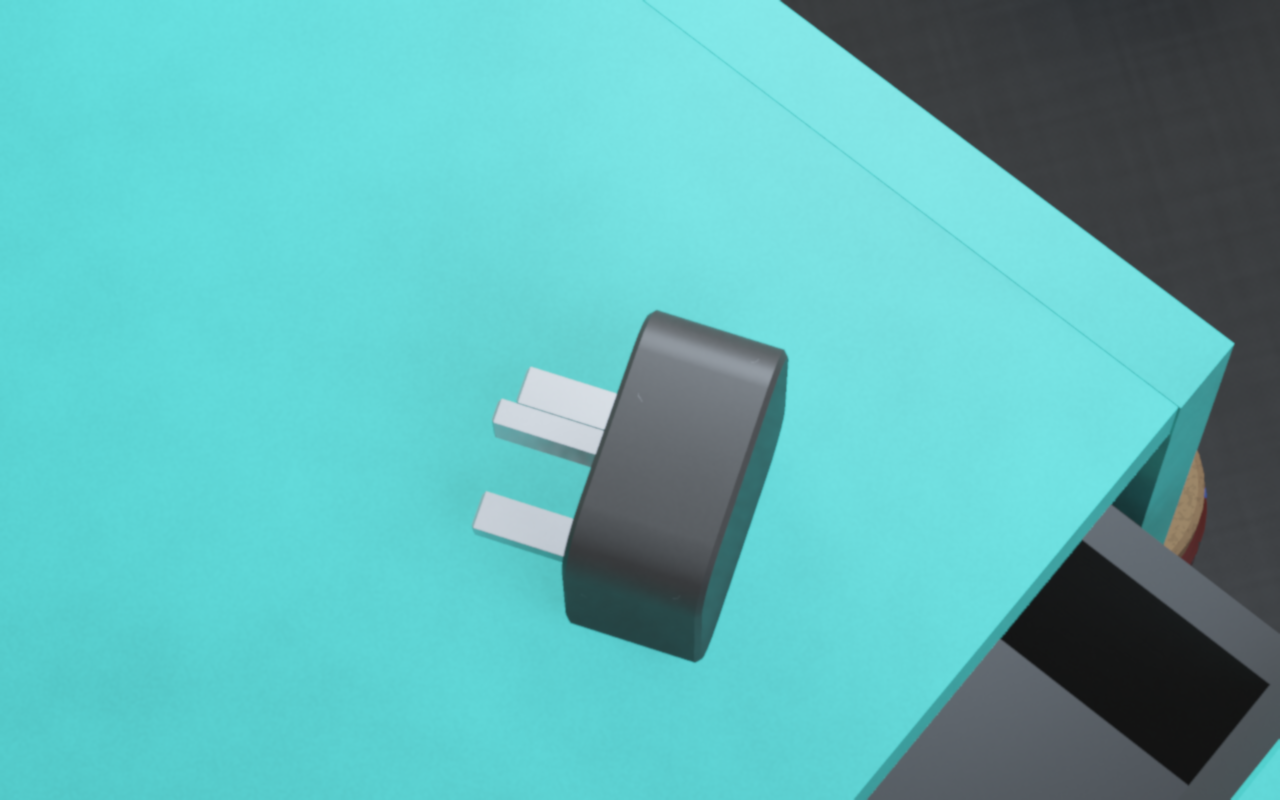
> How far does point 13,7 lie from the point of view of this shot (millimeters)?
Approx. 788 millimetres.
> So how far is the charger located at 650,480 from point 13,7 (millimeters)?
Approx. 152 millimetres.
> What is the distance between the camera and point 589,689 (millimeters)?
Approx. 750 millimetres.
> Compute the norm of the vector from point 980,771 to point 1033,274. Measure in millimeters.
Approx. 139 millimetres.
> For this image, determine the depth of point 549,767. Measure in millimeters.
Approx. 746 millimetres.
